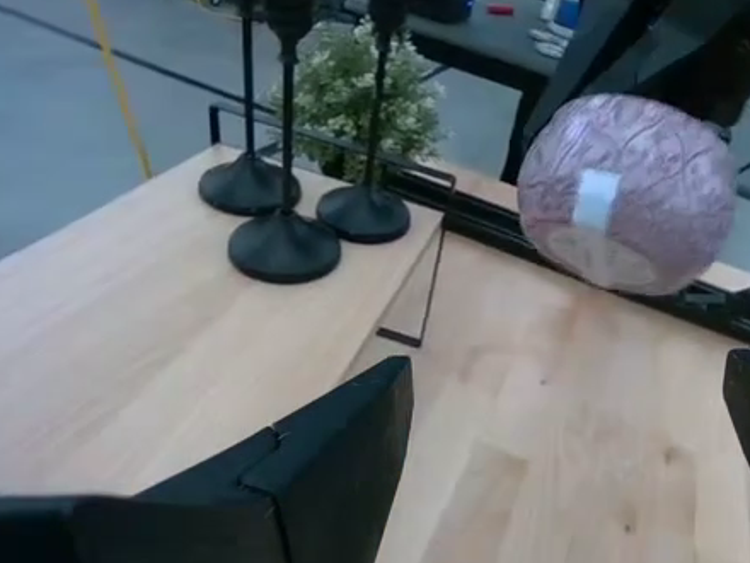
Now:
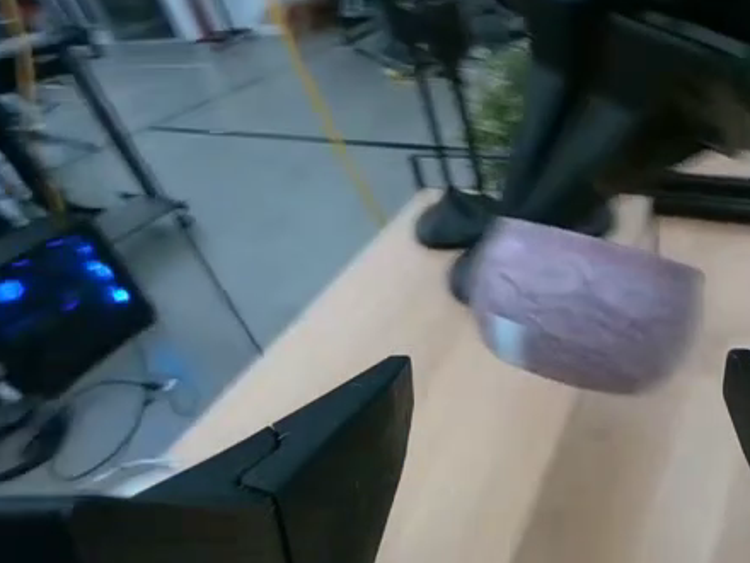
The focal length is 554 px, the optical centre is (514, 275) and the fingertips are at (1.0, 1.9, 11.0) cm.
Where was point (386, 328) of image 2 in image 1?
[143, 280]
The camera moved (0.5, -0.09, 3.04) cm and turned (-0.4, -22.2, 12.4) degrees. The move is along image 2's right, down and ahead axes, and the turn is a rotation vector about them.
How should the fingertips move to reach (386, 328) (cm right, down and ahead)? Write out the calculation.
In image 1: (143, 280)
Lens distortion: small, but the point shifts too little to triangulate reliably
Depth ~ 33.4 cm
Right of the camera = (x - centre x) * depth / focal length = (386 - 514) * 33.4 / 554 = -7.7 cm
Down from the camera = (y - centre y) * depth / focal length = (328 - 275) * 33.4 / 554 = 3.2 cm
From the fingertips = (right, down, depth) - fingertips = (-7.7, 3.2, 33.4) - (1.0, 1.9, 11.0) = (-8.7, 1.3, 22.4) cm
Would closing now pinch that exact spot? no
